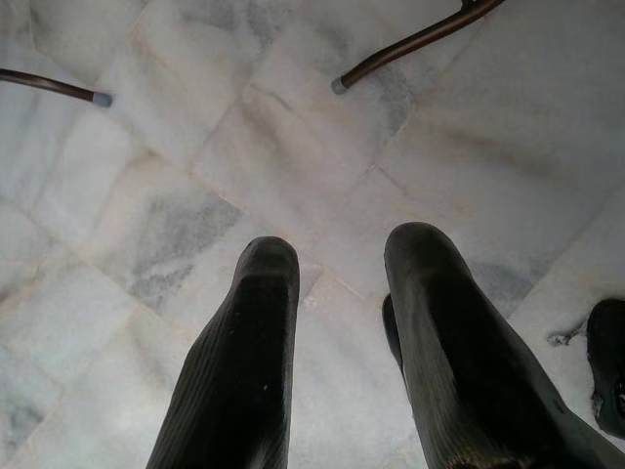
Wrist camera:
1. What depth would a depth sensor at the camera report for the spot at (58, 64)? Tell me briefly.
Measured from the camera, the spot at (58, 64) is 80.6 cm away.
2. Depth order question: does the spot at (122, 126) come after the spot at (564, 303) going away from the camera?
yep
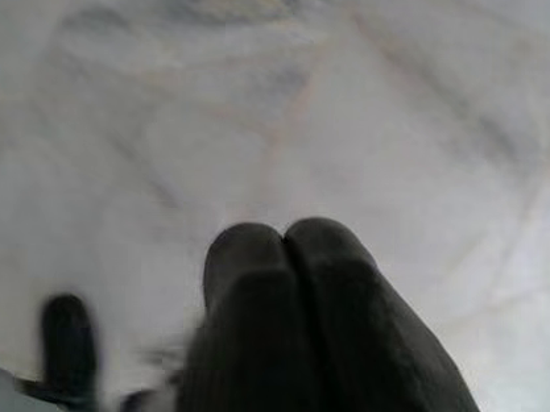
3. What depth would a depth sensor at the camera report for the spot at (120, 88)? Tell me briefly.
Measured from the camera, the spot at (120, 88) is 64.6 cm away.
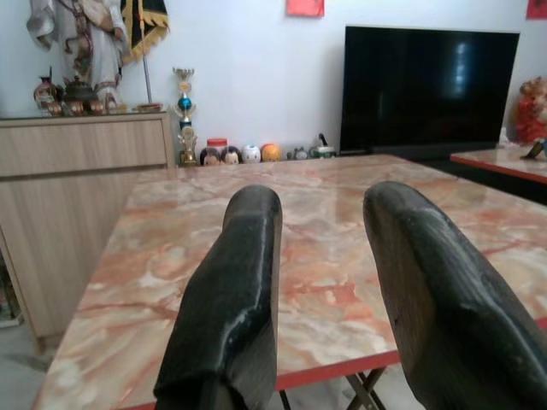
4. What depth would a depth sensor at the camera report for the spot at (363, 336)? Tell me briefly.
Measured from the camera, the spot at (363, 336) is 35.2 cm away.
